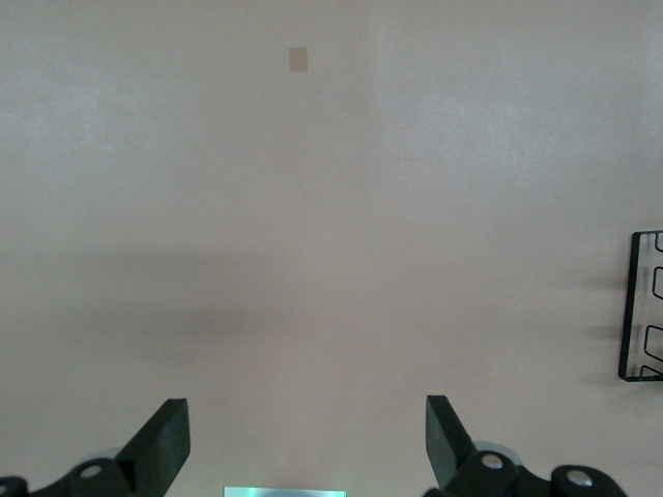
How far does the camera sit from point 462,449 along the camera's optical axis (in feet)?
0.373

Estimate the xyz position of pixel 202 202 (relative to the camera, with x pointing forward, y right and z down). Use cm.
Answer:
(55.1, -18.2, -7.0)

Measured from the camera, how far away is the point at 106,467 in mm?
105

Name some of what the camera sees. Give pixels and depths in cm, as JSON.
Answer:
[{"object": "holder", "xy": [642, 311], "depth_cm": 58.3}]

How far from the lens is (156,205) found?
0.552 meters

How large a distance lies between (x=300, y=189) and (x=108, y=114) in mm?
274

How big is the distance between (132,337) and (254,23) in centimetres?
46.7

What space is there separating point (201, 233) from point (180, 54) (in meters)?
0.235

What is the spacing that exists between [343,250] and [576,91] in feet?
1.232

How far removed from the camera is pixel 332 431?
2.021 feet

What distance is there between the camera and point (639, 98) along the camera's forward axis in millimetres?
531

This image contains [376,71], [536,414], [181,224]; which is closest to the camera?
[376,71]

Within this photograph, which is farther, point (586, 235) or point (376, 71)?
point (586, 235)

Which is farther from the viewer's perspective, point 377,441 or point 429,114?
point 377,441

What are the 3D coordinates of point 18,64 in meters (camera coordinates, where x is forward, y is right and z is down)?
(0.517, -0.410, -0.244)

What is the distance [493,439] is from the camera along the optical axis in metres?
0.621

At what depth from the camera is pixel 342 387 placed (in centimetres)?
60.3

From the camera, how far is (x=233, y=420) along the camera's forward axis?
0.612m
